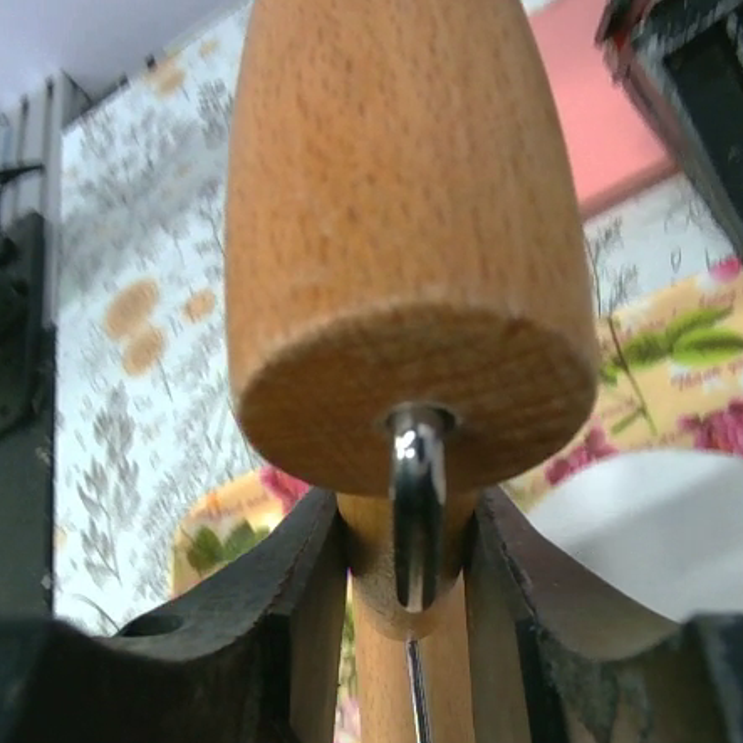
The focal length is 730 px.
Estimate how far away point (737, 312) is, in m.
0.237
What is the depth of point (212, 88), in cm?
49.8
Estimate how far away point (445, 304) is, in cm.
7.1
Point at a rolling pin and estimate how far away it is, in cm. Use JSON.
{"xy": [410, 316], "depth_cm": 7.1}
